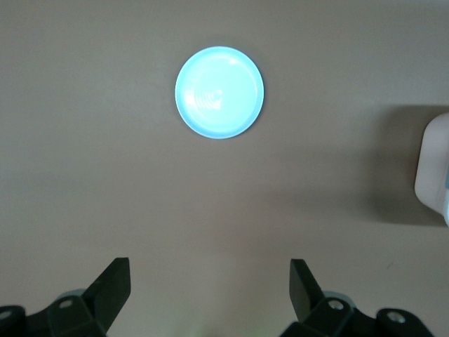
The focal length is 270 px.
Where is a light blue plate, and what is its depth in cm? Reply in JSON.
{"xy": [219, 89], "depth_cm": 57.2}
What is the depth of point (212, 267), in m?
0.651
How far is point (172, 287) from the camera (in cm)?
66.8
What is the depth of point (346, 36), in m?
0.542
